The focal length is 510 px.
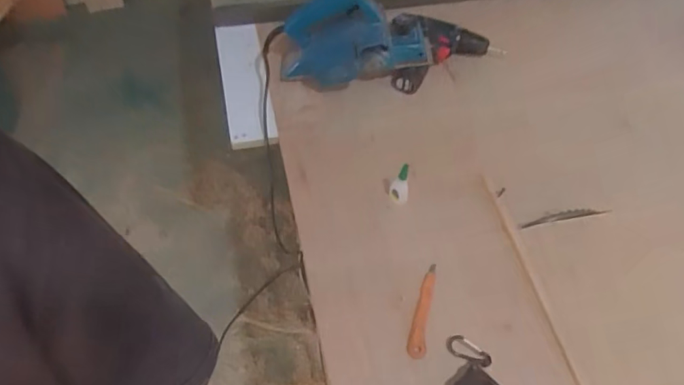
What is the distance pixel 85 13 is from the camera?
245.8 cm

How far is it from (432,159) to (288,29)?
0.354m

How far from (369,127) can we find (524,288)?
35.9 cm

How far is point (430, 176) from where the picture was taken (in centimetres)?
84.4

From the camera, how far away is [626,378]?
0.696 metres

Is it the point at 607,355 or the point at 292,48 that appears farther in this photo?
the point at 292,48

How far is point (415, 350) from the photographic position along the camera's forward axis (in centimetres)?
69.2

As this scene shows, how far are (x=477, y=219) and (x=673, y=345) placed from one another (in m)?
0.315

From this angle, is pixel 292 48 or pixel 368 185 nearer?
pixel 368 185

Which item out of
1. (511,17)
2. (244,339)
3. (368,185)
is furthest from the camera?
(244,339)

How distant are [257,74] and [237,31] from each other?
5.30 inches

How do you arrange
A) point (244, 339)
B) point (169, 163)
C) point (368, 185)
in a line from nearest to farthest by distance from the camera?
point (368, 185)
point (244, 339)
point (169, 163)

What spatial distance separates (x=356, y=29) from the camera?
0.876 metres

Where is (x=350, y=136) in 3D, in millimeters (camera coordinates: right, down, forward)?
(15, -98, 883)

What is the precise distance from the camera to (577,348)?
71.5cm

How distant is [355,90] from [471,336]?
0.487 meters

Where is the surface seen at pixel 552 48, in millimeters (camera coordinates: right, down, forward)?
(426, -293, 1042)

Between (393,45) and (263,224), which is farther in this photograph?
(263,224)

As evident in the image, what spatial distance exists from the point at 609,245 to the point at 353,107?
18.58 inches

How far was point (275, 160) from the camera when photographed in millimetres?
1732

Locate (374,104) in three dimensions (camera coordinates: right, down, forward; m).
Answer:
(0.058, -0.159, 0.917)

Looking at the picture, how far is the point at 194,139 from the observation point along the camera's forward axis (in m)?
1.957

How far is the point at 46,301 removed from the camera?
0.672ft
